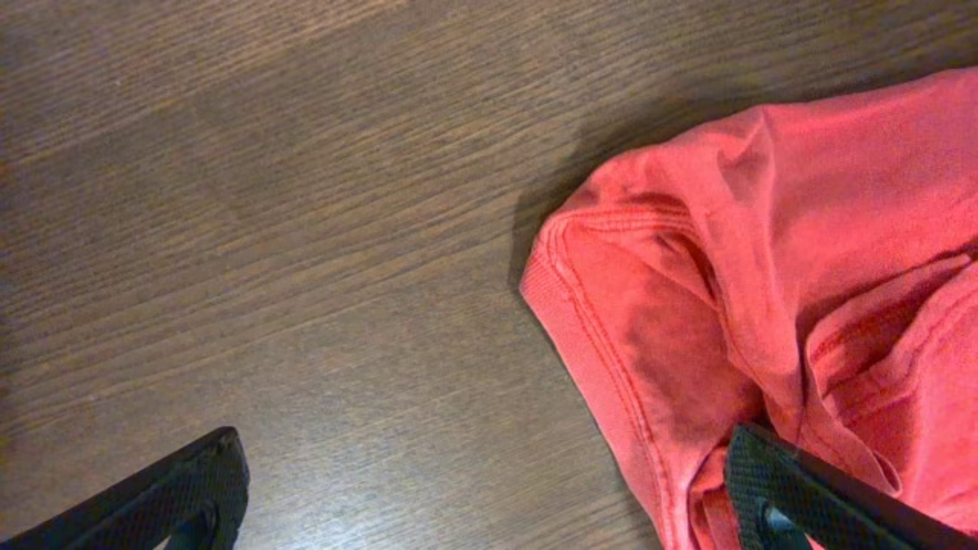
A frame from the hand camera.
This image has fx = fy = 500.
hand lateral shift for the fabric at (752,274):
right 10.2 centimeters
approach-axis distance from the jaw tips to the fabric:
10.1 centimeters
